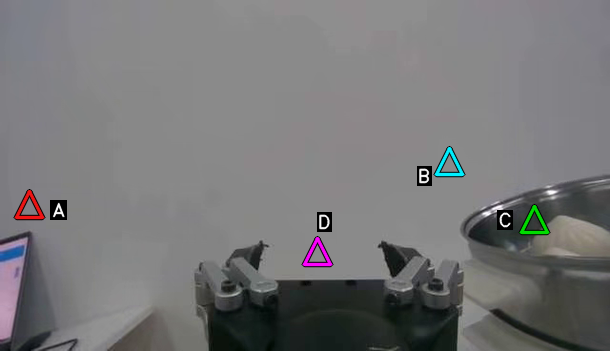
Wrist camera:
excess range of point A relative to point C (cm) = 33.5
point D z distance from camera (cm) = 68.5
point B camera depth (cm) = 64.8
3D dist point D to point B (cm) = 33.5
